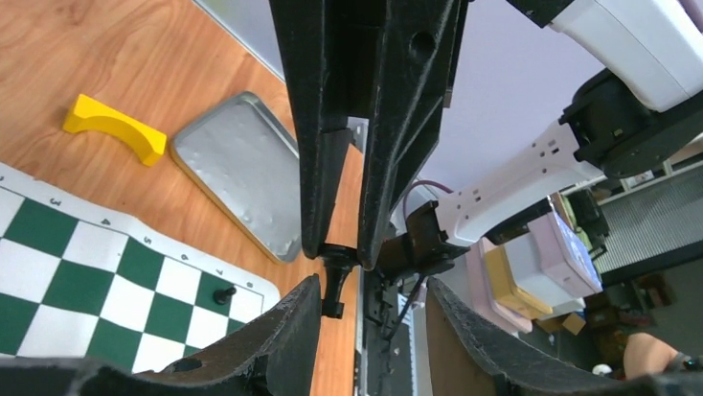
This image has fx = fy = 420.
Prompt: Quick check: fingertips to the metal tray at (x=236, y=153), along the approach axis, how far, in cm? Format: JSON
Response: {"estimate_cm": 30.6}

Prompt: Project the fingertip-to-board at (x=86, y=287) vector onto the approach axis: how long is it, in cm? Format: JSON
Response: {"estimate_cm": 8.5}

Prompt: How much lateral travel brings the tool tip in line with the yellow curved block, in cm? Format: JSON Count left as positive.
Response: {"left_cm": 24.1}

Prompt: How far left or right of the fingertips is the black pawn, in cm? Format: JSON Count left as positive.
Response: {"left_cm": 14.9}

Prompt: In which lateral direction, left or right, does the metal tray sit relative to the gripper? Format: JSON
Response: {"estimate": "left"}

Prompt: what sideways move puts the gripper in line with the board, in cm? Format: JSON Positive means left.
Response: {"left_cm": 22.1}

